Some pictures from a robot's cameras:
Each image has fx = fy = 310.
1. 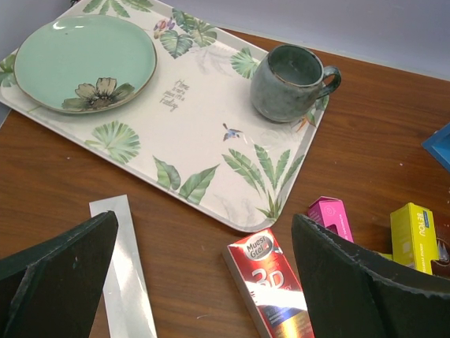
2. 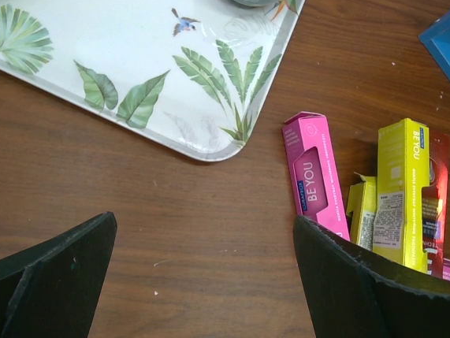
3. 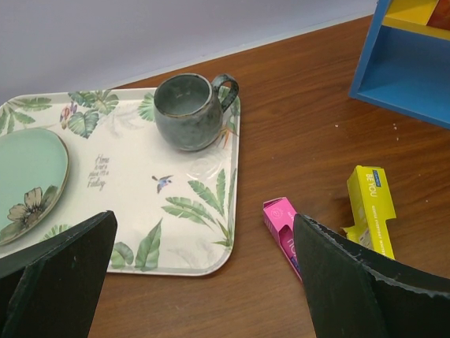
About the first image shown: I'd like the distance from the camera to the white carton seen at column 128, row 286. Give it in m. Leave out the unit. 0.309
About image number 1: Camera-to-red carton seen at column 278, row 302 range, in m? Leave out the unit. 0.321
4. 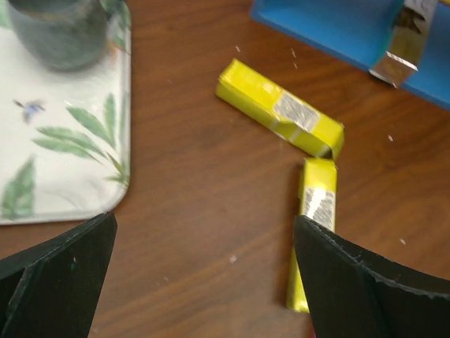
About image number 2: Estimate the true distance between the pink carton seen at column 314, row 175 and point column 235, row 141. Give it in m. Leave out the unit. 0.087
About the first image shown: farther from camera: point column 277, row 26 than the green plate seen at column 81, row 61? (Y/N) Y
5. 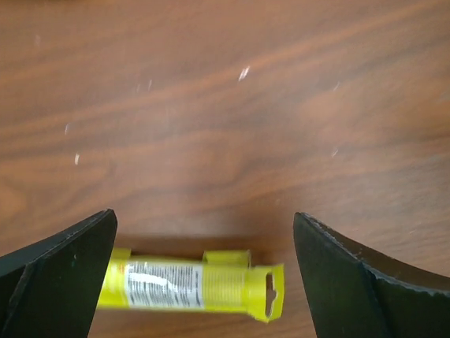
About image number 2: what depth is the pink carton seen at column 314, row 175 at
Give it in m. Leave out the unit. 0.313
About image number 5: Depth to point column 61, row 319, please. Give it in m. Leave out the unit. 0.096
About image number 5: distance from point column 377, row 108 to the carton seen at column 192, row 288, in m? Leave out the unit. 0.179
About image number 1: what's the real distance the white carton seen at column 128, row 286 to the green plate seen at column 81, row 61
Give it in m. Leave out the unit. 0.337
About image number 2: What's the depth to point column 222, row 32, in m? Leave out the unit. 0.334
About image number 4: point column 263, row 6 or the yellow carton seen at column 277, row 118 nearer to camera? yellow carton seen at column 277, row 118
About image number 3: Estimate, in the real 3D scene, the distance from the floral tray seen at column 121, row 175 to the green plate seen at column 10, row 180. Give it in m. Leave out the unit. 0.178
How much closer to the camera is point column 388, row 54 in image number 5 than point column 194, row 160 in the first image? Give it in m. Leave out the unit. 0.202
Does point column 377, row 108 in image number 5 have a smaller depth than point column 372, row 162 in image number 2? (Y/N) Y
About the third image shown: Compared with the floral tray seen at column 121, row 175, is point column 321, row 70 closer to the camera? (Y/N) N
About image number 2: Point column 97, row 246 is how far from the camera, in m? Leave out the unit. 0.124
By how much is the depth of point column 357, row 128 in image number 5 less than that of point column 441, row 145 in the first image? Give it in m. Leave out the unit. 0.275
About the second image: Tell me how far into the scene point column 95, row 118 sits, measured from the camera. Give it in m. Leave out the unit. 0.292
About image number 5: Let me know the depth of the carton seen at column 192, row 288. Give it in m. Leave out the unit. 0.200
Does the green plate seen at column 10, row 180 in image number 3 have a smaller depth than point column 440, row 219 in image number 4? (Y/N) N
